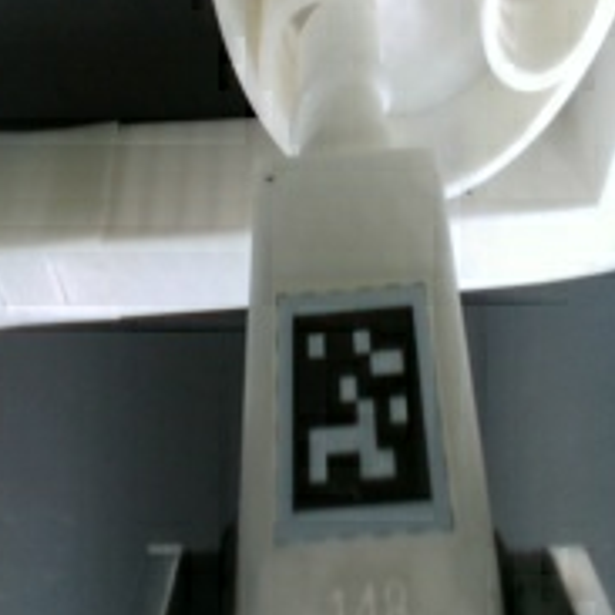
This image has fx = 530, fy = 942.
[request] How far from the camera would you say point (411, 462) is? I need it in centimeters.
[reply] ~7.5 cm
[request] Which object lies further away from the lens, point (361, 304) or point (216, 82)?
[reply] point (216, 82)
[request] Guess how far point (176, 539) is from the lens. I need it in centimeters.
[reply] ~31.9 cm
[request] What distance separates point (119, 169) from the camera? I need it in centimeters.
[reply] ~17.2 cm
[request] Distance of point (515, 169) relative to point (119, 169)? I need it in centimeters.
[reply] ~12.6 cm
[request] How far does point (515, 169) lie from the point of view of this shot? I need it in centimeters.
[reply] ~16.7 cm
